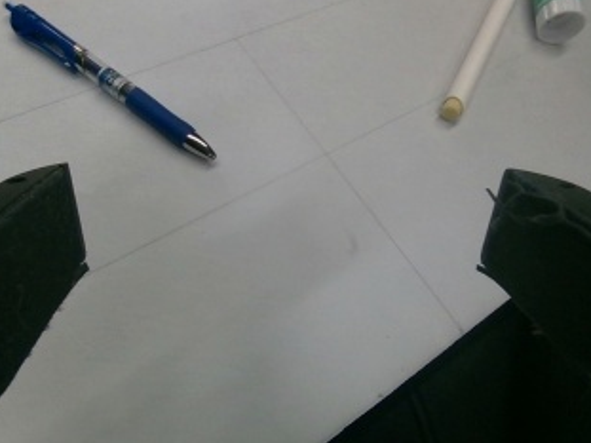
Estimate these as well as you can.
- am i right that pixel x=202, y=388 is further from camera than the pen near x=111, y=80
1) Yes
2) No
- 2
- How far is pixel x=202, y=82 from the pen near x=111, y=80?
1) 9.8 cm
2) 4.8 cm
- 2
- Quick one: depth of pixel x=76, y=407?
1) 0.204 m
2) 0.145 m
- 2
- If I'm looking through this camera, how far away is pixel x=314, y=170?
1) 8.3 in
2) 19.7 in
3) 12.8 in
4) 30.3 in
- 1
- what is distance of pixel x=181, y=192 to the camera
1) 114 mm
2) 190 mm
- 2
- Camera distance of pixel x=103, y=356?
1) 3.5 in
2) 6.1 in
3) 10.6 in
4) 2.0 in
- 2
